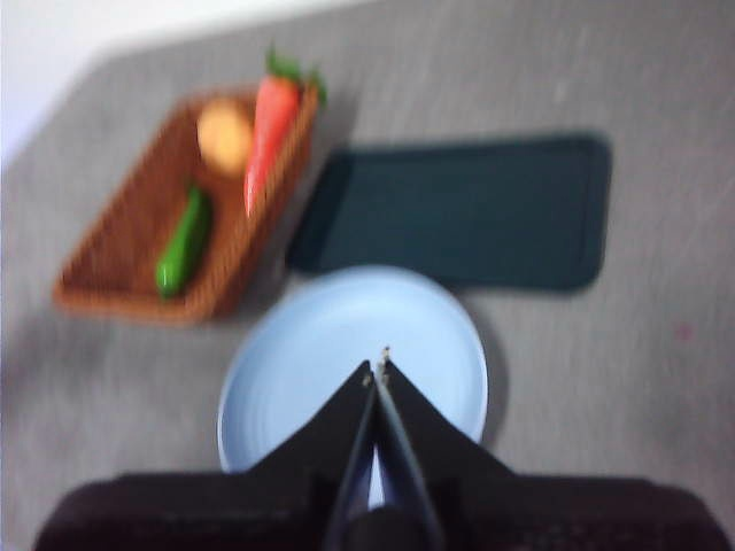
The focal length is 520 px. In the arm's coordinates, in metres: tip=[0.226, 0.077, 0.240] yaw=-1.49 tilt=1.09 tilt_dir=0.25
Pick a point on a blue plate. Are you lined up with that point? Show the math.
Blue plate: pixel (300, 380)
Going straight down, the gripper lands: below the image
Gap right in the image ~ -0.135 m
Gap up in the image ~ 0.140 m
Image right, in the arm's axes = (cos(yaw), sin(yaw)) = (cos(-1.49), sin(-1.49)) = (0.081, -0.997)
Image up, in the arm's axes = (-sin(yaw), cos(yaw)) = (0.997, 0.081)
Move = gap right * image right + gap up * image up = -0.135 * (0.081, -0.997) + 0.140 * (0.997, 0.081) = (0.129, 0.146) m
Goal = tip + move = (0.226, 0.077) + (0.129, 0.146) = (0.355, 0.223) m
Distance to move = sqrt(0.129**2 + 0.146**2) = 0.195 m
Lined up (within 0.02 m)? 0.195 >= 0.02, so no
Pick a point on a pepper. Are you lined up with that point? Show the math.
Pepper: pixel (185, 243)
Going straight down, the gripper lands: below the image
Gap right in the image ~ -0.246 m
Gap up in the image ~ 0.277 m
Image right, in the arm's axes = (cos(yaw), sin(yaw)) = (cos(-1.49), sin(-1.49)) = (0.081, -0.997)
Image up, in the arm's axes = (-sin(yaw), cos(yaw)) = (0.997, 0.081)
Move = gap right * image right + gap up * image up = -0.246 * (0.081, -0.997) + 0.277 * (0.997, 0.081) = (0.256, 0.268) m
Goal = tip + move = (0.226, 0.077) + (0.256, 0.268) = (0.482, 0.345) m
Distance to move = sqrt(0.256**2 + 0.268**2) = 0.371 m
Lined up (within 0.02 m)? 0.371 >= 0.02, so no
